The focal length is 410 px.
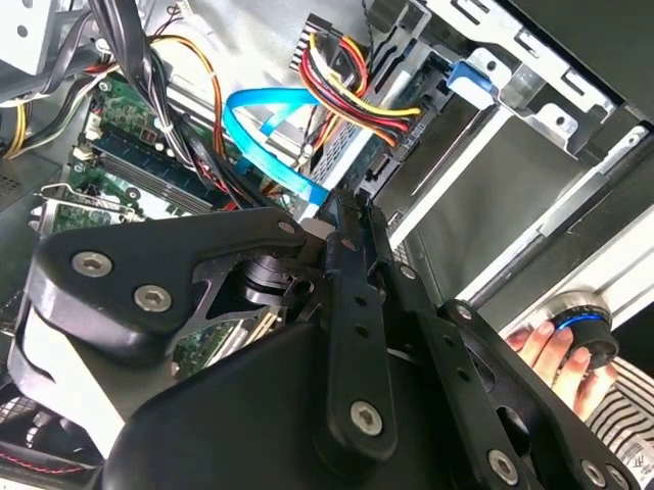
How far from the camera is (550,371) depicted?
1.244 feet

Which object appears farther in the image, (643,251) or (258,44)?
(643,251)

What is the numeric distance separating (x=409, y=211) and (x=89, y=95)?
0.810 feet

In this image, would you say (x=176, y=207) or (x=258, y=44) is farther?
(x=176, y=207)

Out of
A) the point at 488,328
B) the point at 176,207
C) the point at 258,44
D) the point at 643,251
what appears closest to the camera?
the point at 488,328

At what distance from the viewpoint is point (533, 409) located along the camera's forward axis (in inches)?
3.66

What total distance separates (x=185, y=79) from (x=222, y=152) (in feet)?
0.235

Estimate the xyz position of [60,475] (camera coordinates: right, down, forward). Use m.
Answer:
(-0.191, 0.168, 0.289)

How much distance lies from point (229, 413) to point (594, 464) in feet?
0.239

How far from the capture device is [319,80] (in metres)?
0.159

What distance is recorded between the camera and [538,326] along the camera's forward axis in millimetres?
403

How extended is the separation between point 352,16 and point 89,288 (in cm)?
26.9

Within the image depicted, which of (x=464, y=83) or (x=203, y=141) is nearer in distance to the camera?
(x=464, y=83)

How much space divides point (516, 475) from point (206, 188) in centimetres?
28.0

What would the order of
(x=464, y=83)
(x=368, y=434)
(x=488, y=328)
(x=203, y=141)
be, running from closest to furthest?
(x=368, y=434) < (x=488, y=328) < (x=464, y=83) < (x=203, y=141)

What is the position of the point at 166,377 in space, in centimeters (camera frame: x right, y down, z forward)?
(-2.7, 2.3, 6.9)

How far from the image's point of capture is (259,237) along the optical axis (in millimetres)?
101

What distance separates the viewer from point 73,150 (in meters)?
0.317

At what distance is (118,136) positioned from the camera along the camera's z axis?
295 millimetres

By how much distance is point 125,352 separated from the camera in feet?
0.215

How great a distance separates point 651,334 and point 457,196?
595 millimetres

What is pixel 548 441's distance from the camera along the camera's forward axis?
0.280 ft

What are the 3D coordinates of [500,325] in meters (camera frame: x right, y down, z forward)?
(0.082, 0.038, 0.188)
